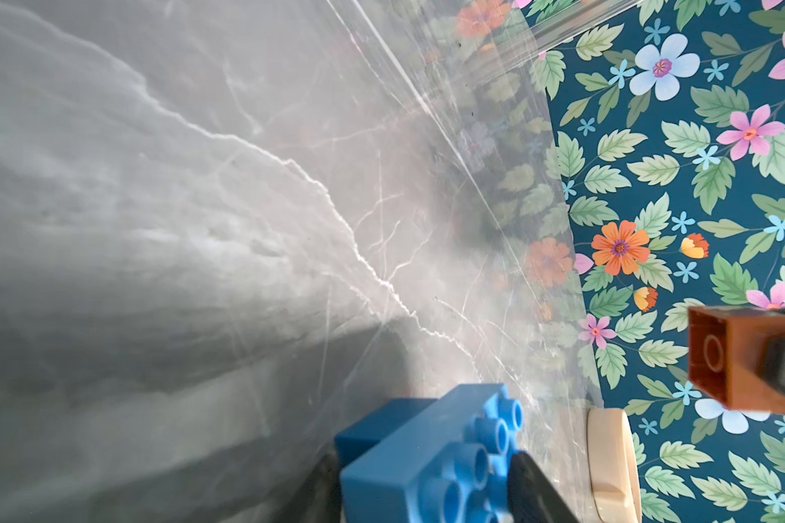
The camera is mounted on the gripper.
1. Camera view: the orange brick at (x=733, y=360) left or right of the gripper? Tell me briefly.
To reach the orange brick at (x=733, y=360), the hand has to go right.
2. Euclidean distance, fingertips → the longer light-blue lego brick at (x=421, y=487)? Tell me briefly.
Straight-line range from the fingertips to the longer light-blue lego brick at (x=421, y=487): 1.2 inches.
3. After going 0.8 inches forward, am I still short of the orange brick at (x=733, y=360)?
Yes.
